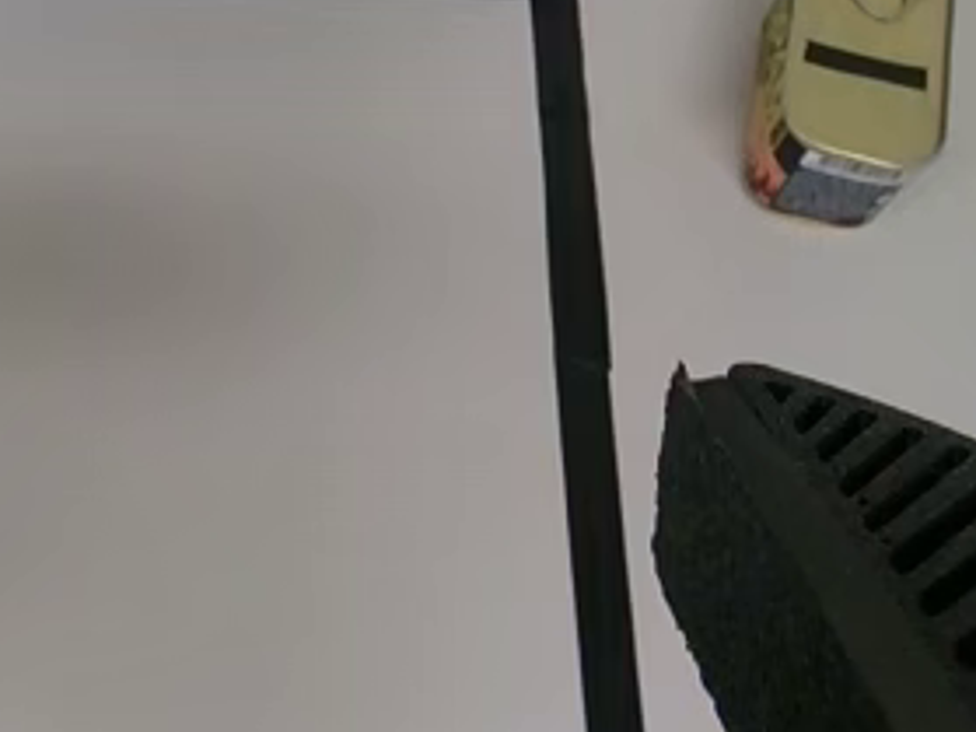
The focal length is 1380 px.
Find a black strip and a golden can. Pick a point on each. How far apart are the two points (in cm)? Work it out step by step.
Black strip: pixel (571, 180), depth ≈ 50.4 cm
Golden can: pixel (851, 85), depth ≈ 46.7 cm
Difference in the image plane ≈ 9.3 cm
Depth difference = 50.4 - 46.7 = 3.7 cm
Total distance = √(difference in the image plane² + depth difference²) = √(9.3² + 3.7²) = 10.0 cm
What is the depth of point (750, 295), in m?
0.486
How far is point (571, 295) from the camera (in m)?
0.485
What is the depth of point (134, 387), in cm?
46.7
